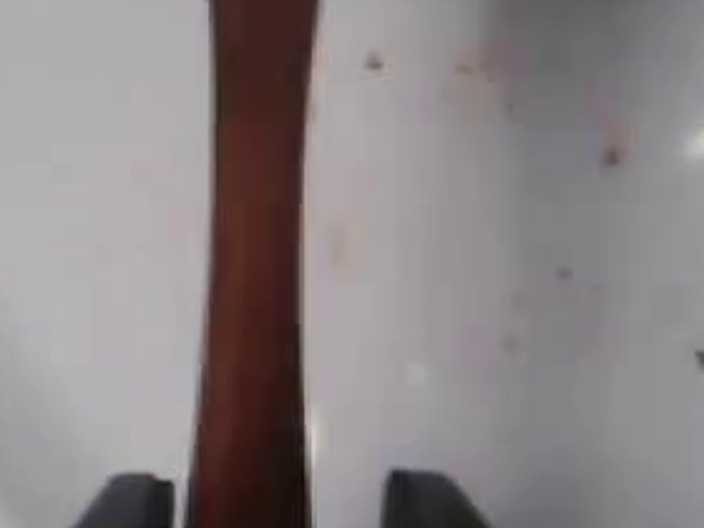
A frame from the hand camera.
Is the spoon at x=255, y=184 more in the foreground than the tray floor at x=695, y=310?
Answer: Yes
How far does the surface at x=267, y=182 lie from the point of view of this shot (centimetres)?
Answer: 9.6 cm
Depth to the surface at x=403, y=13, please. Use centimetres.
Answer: 15.4 cm
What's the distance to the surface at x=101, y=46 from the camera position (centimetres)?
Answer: 16.1 cm
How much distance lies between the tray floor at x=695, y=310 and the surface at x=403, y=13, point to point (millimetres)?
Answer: 52 mm
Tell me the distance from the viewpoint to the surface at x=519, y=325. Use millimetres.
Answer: 161 mm
